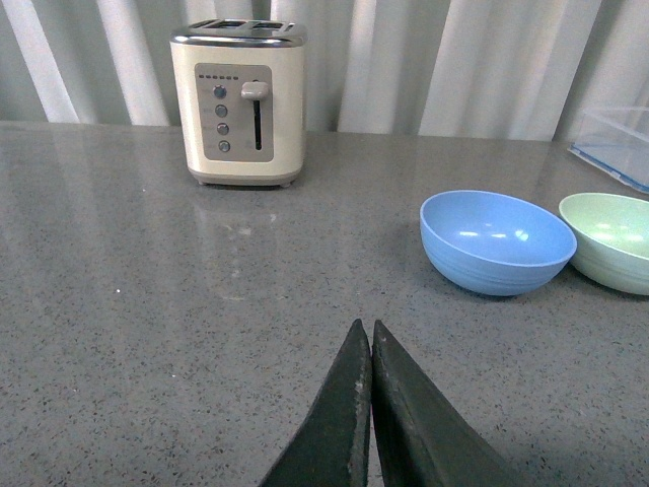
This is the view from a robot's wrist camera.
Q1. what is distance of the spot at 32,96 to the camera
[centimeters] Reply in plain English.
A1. I'd say 74.4 cm.

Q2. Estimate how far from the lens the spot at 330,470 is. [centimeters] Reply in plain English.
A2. The camera is 5.7 cm from the spot at 330,470.

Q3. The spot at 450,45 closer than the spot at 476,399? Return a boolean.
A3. false

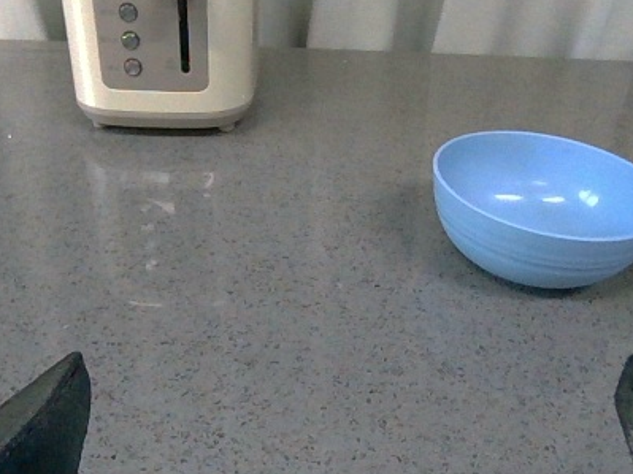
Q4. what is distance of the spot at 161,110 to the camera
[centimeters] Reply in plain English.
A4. I'd say 51.1 cm.

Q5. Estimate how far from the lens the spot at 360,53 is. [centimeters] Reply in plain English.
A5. The camera is 77.8 cm from the spot at 360,53.

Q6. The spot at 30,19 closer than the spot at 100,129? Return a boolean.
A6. false

